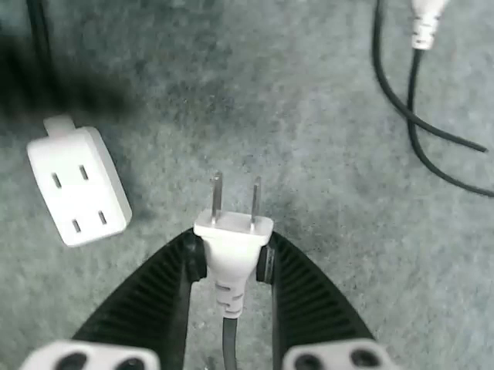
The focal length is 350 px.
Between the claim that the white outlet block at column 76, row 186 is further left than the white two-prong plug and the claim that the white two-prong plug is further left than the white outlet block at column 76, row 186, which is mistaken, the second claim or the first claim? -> The second claim
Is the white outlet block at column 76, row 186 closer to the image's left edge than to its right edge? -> Yes
